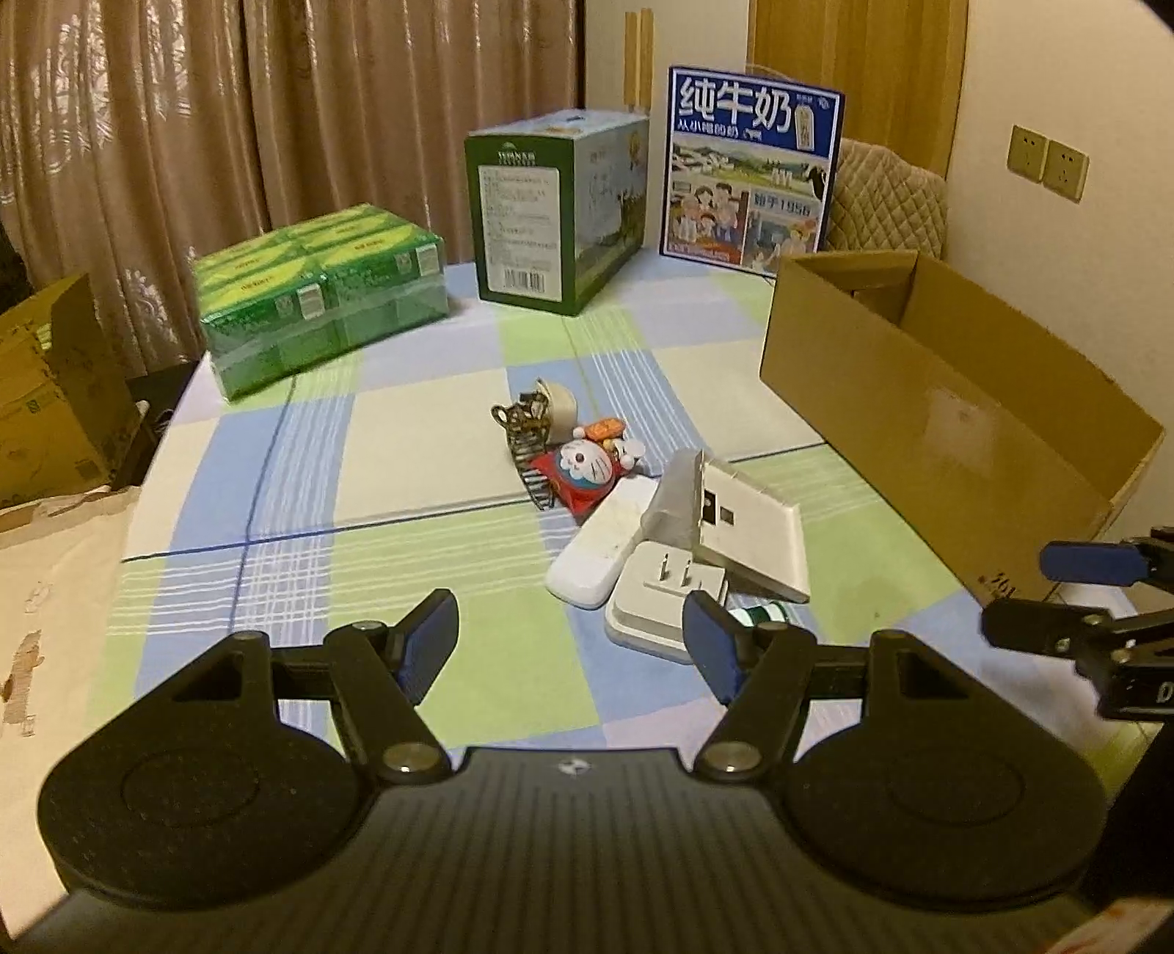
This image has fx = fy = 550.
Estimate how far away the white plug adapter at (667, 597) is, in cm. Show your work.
True size ≈ 6.4 cm
Endpoints: (643, 652), (688, 551)
Apparent size = √((688 − 643)² + (652 − 551)²) = 111 px
Distance = focal length × true size / apparent size = 550 × 6.4 / 111 = 31.7 cm
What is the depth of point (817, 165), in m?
0.561
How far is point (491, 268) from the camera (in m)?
0.589
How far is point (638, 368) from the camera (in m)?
0.515
